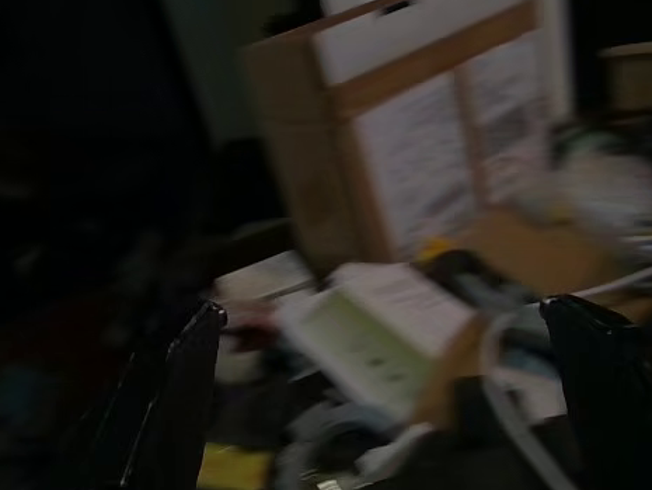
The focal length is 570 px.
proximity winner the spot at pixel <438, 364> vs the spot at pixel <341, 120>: the spot at pixel <438, 364>
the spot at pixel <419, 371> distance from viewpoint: 29.9 cm
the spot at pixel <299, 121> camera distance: 44.2 cm
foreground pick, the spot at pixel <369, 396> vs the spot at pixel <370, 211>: the spot at pixel <369, 396>
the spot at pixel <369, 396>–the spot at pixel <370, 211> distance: 16.4 cm
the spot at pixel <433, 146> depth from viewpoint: 44.2 cm
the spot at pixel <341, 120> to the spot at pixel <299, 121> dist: 5.3 cm
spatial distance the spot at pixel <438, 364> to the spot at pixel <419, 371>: 1.0 cm
